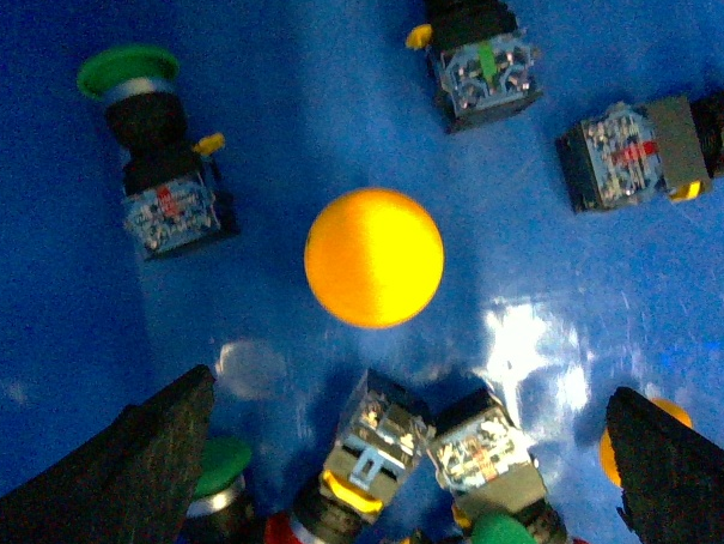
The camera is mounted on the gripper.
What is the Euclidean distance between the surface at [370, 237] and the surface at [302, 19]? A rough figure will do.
roughly 5in
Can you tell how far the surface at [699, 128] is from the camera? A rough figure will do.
roughly 7in
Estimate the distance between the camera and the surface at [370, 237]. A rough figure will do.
roughly 5in
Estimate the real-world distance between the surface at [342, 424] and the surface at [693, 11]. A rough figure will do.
roughly 9in
